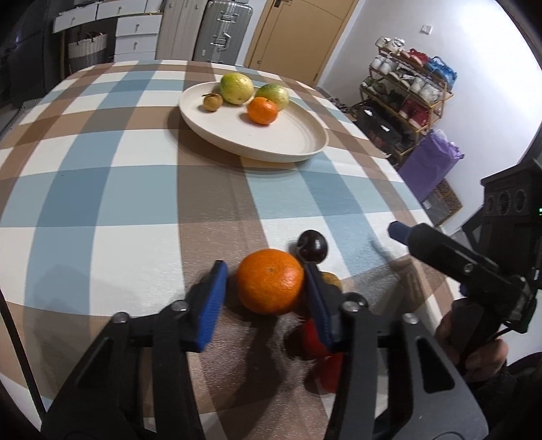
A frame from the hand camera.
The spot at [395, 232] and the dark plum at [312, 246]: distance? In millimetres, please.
104 millimetres
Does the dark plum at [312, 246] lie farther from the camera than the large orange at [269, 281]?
yes
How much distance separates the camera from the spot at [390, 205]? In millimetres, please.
262 millimetres
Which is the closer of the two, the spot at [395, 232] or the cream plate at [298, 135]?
the spot at [395, 232]
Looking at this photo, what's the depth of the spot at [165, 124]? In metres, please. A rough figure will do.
0.21 metres
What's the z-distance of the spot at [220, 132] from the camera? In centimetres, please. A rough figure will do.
22 centimetres
